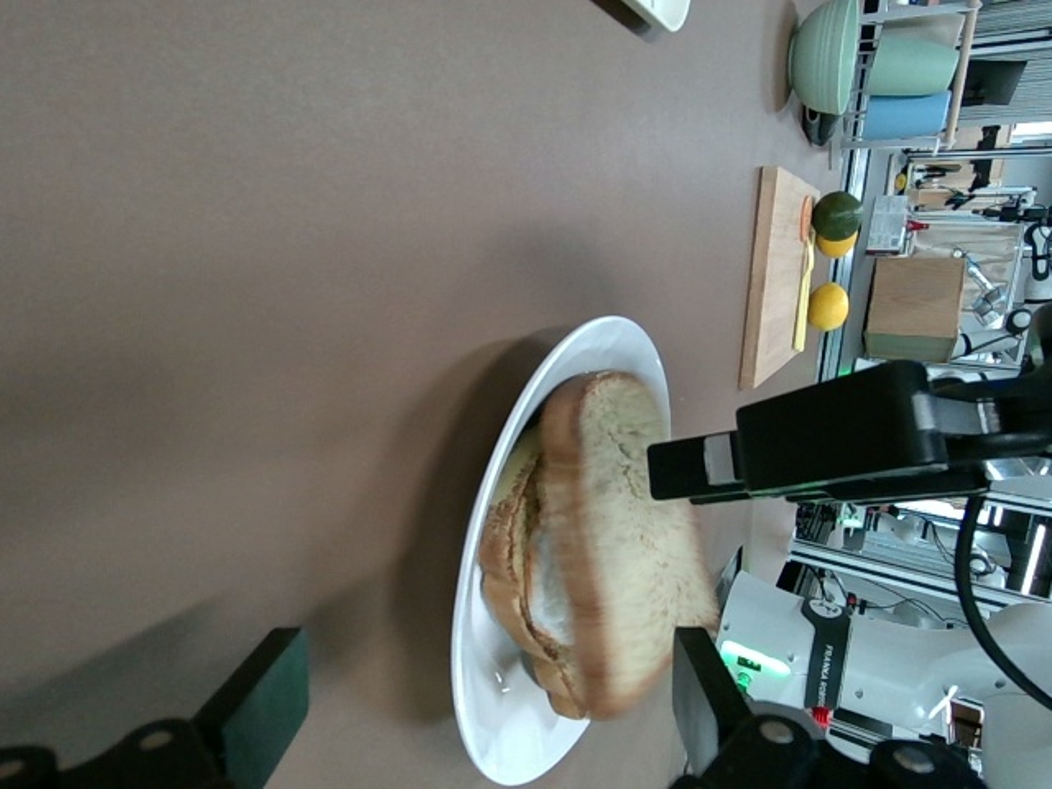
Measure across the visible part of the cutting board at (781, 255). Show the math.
Real size ~ 23.5 cm
Opposite edges: (768, 376), (791, 174)
Size in the image = sqrt((791 - 768)**2 + (376 - 174)**2) = 203 px
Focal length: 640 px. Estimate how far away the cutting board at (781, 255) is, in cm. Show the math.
Distance from the camera = focal length * real size / size in the image = 640 * 23.5 / 203 = 74.1 cm
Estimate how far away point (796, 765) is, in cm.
9.6
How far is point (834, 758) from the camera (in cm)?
10.4
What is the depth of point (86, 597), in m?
0.142
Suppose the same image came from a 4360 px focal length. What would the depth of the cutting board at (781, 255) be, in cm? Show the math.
Distance from the camera = focal length * real size / size in the image = 4360 * 23.5 / 203 = 504.7 cm
